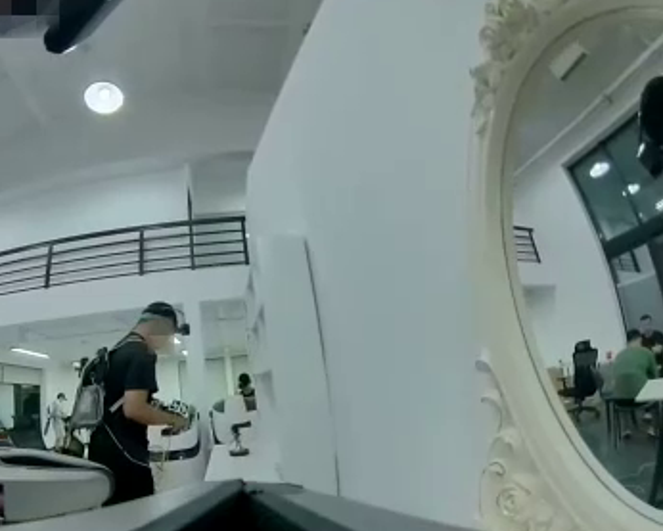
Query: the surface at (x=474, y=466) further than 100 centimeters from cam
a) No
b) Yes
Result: a
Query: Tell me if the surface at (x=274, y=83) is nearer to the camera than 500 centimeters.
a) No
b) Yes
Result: b
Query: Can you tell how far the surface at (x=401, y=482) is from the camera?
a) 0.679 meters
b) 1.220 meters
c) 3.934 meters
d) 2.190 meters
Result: a
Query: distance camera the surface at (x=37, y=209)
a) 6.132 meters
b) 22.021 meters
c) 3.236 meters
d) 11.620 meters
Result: c
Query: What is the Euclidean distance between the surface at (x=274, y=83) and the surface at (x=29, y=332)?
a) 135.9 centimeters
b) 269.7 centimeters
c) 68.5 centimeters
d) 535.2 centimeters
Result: d
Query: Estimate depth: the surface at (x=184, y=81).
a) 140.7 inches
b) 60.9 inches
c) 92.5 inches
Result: a
